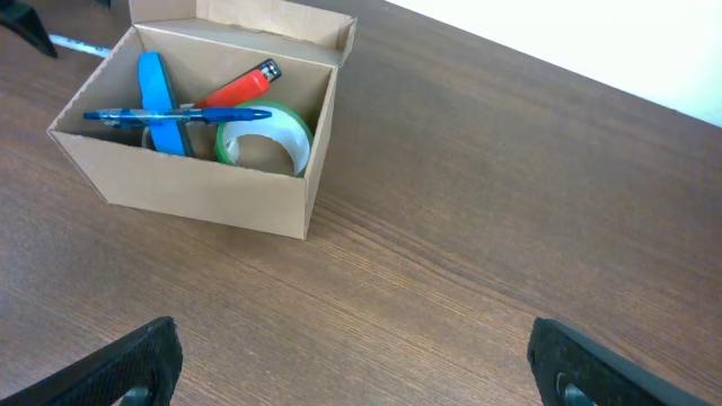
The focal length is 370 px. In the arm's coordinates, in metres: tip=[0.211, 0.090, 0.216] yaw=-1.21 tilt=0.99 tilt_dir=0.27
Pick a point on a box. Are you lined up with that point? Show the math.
Box: pixel (214, 35)
Going straight down, the gripper lands at: (315, 397)
Error right in the picture ≈ -0.125 m
Error up in the picture ≈ 0.305 m
Picture right, in the arm's axes = (cos(yaw), sin(yaw)) = (cos(-1.21), sin(-1.21)) = (0.353, -0.936)
Picture up, in the arm's axes = (-sin(yaw), cos(yaw)) = (0.936, 0.353)
Move = error right × picture right + error up × picture up = -0.125 × (0.353, -0.936) + 0.305 × (0.936, 0.353) = (0.241, 0.225) m
Goal = tip + move = (0.211, 0.090) + (0.241, 0.225) = (0.452, 0.315) m
Length of the move = √(0.241² + 0.225²) = 0.330 m
Lined up (within 0.02 m)? 0.330 ≥ 0.02, so no
